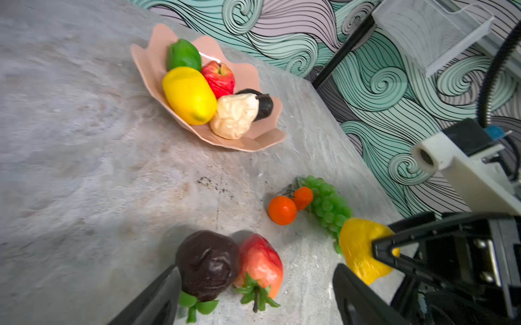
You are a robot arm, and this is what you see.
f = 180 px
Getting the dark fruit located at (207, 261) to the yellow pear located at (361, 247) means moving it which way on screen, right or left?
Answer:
Right
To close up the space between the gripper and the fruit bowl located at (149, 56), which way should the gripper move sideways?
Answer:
Left
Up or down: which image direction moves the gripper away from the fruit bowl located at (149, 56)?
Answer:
Down
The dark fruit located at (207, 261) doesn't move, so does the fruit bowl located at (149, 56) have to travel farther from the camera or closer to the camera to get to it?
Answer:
Closer
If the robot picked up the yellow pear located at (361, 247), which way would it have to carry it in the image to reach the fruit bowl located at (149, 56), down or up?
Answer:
Up
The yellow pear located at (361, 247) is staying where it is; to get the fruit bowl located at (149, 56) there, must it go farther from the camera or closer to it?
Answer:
Closer
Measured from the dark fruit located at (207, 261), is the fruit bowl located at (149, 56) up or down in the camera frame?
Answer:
Up
